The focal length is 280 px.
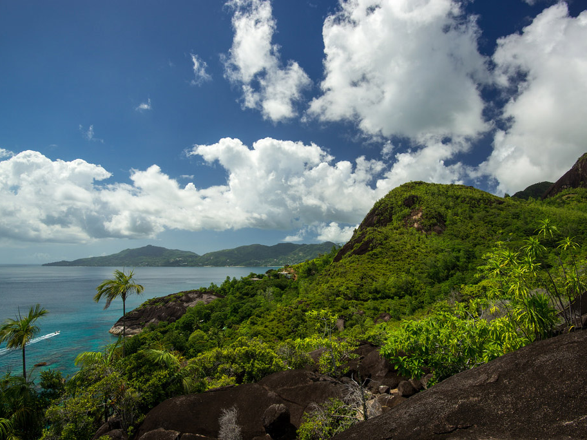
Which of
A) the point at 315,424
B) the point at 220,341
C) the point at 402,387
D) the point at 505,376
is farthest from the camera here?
the point at 220,341

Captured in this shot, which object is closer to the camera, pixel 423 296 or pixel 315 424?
pixel 315 424

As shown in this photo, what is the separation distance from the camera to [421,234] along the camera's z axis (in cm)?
6955

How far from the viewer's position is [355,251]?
68.8 metres

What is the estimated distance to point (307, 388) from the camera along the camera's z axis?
12.7 metres

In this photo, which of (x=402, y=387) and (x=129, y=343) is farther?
(x=129, y=343)

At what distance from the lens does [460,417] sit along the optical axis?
5419 millimetres

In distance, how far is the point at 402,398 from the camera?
38.0ft

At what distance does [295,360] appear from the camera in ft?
56.7

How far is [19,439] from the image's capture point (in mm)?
11245

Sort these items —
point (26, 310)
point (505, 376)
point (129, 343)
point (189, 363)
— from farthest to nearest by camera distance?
point (26, 310) > point (129, 343) > point (189, 363) > point (505, 376)

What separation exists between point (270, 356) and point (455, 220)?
237ft

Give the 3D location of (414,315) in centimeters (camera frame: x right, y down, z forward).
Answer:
(1678, 1335, 3894)

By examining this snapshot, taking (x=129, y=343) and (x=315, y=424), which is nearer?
(x=315, y=424)

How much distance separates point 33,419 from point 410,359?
16.6 meters

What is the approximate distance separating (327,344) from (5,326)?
659 inches

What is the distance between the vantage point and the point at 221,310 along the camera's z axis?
6366 centimetres

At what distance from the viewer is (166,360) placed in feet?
46.2

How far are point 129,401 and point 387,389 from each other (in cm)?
1219

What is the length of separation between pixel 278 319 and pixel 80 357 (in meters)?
34.4

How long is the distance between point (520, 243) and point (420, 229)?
2231 cm

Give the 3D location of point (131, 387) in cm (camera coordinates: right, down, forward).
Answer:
(-737, 766, 1258)

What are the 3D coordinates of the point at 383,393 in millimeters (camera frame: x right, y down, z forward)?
(4431, 8637, 13879)
